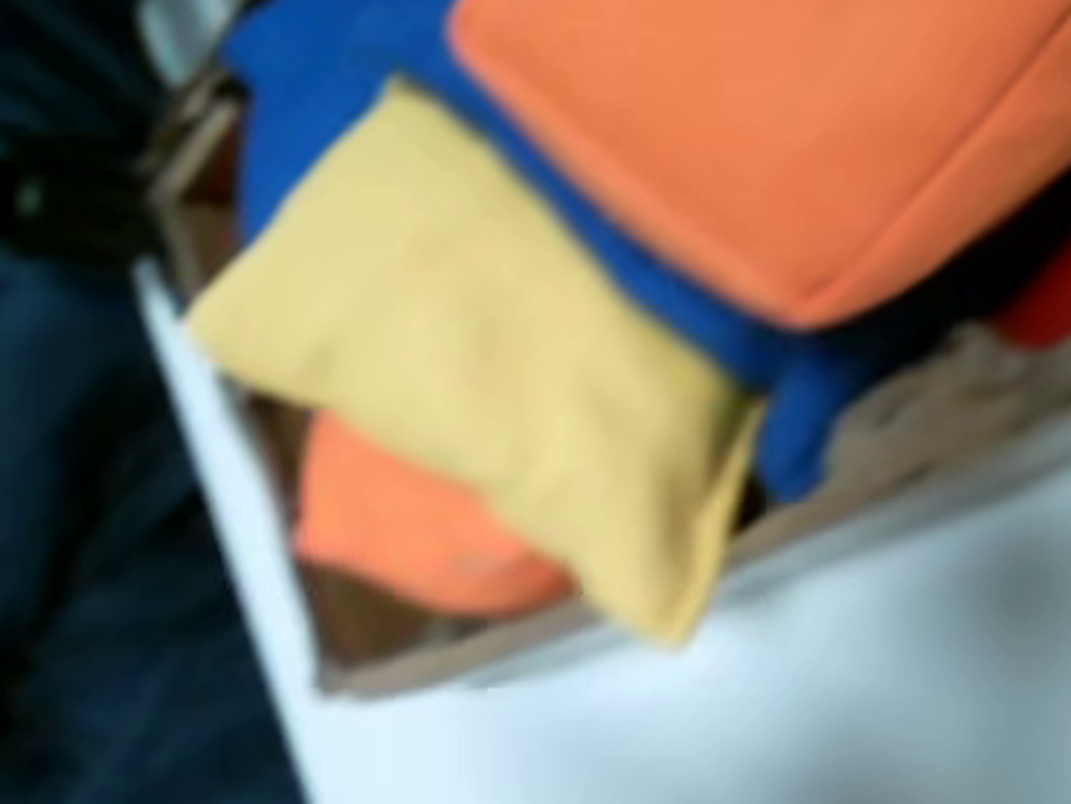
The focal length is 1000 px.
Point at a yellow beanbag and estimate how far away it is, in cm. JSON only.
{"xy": [416, 303], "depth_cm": 14.2}
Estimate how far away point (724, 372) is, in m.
0.131
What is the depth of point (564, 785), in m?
0.265
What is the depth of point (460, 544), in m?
0.159
